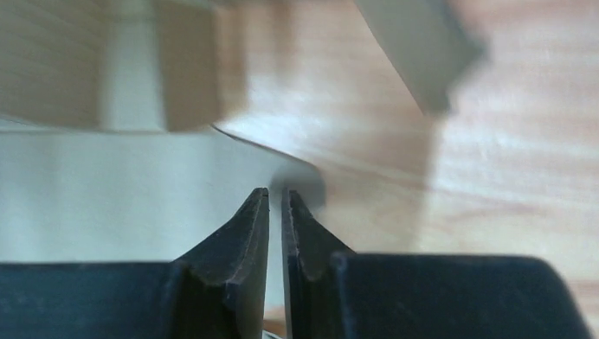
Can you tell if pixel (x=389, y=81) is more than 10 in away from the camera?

No.

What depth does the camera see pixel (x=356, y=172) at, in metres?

0.148 m.

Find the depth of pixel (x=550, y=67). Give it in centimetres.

12.3 cm.

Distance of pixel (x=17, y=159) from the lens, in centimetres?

19.8 cm.

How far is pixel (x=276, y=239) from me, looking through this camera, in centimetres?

16.5 cm.

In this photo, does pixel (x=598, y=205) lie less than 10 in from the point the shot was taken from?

Yes.

